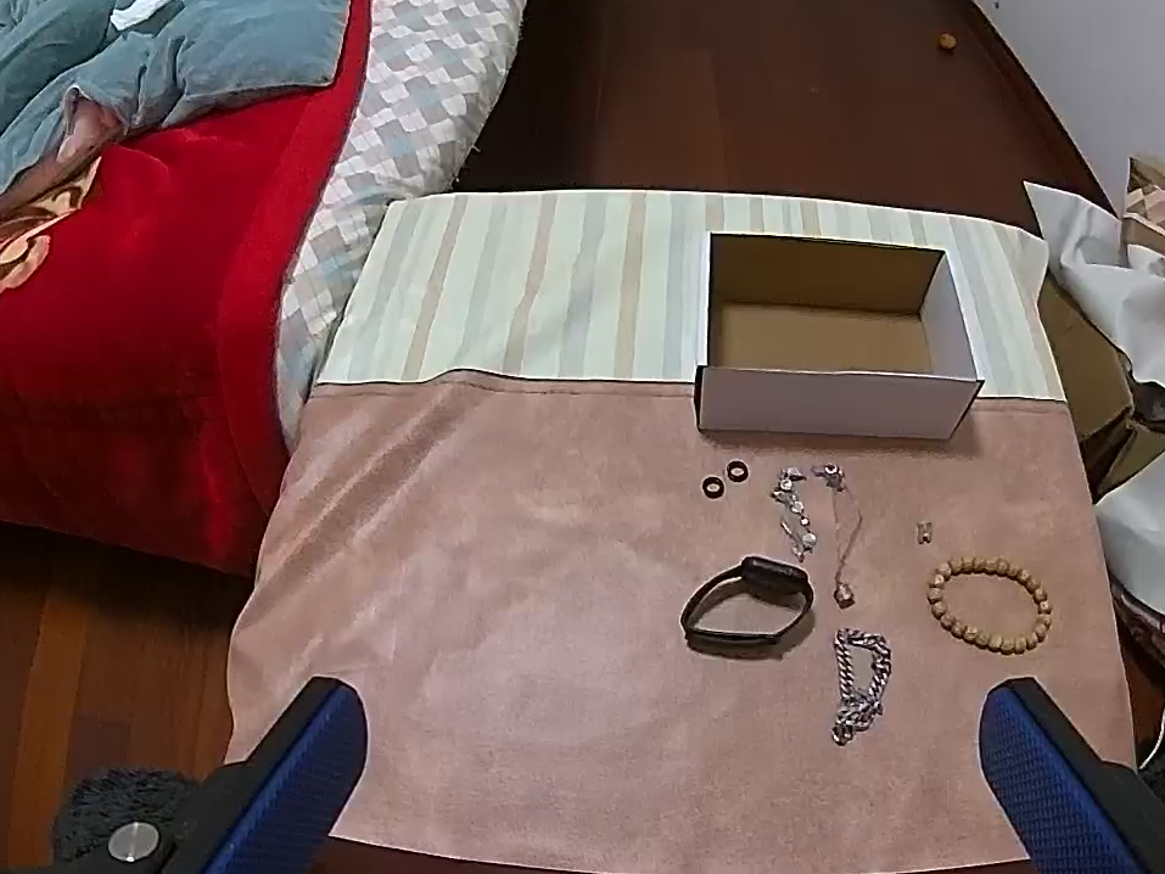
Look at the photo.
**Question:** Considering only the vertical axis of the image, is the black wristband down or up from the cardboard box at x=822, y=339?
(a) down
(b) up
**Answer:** (a) down

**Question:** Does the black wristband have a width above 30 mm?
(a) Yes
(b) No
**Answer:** (a) Yes

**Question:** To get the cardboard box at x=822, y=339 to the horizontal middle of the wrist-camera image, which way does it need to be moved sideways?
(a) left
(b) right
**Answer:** (a) left

